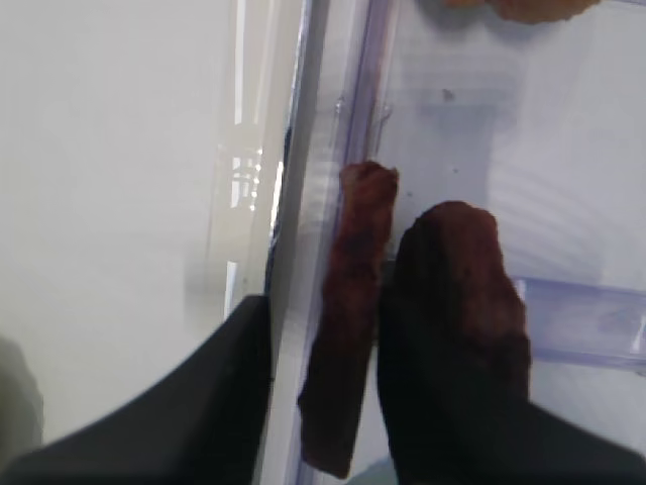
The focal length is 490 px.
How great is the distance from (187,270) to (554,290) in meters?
0.150

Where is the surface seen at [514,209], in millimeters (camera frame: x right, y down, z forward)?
(76, -7, 200)

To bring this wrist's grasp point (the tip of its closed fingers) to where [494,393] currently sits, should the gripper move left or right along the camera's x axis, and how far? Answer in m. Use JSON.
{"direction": "right", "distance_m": 0.026}

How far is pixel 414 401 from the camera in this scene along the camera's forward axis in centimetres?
8.5

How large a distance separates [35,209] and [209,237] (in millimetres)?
65

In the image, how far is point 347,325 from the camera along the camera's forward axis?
0.106m

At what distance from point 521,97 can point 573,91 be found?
0.82 inches

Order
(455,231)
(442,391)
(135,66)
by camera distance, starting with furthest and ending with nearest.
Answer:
(135,66) → (455,231) → (442,391)

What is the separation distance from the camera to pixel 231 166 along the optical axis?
18.8cm

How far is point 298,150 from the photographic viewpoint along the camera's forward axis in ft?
0.627

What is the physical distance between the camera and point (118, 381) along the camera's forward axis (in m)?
0.199

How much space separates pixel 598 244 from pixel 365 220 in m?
0.137

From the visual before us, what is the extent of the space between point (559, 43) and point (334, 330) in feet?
0.501

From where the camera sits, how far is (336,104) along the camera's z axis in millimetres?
190

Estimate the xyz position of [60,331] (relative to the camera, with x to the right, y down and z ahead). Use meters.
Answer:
(-0.104, 0.041, 0.194)

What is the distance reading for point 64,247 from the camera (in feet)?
0.621

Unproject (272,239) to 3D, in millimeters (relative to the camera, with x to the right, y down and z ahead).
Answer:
(-21, 5, 194)

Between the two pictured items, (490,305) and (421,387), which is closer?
(421,387)

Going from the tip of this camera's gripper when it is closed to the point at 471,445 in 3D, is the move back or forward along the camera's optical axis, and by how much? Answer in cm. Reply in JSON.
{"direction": "back", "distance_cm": 6.2}

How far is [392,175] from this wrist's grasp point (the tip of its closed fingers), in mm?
42

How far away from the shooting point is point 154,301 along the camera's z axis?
7.66 inches

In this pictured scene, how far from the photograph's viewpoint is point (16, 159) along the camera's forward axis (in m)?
0.183

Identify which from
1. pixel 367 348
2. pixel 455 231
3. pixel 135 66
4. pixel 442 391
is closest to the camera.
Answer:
pixel 442 391

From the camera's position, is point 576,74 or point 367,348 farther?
point 576,74

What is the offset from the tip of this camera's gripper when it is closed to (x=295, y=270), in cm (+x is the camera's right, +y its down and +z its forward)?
(-1.2, -0.8, 7.7)

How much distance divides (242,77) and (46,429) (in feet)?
0.526
